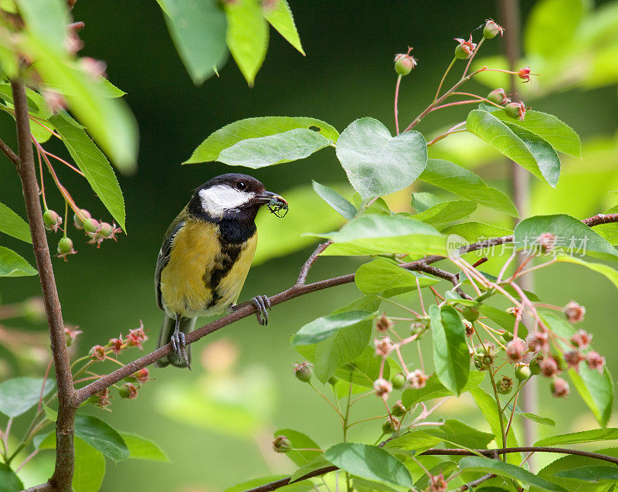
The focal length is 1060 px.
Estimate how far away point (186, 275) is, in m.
0.668
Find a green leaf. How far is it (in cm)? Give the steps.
Pixel: (256, 131)
Edge pixels: (185, 162), (330, 125)
Size in the image = √((330 - 185)² + (162 - 125)²) = 150 px
True size ≈ 6.3 cm
Depth = focal length × true size / size in the image = 1060 × 6.3 / 150 = 44.5 cm
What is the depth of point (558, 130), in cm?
43.9
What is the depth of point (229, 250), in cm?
66.6
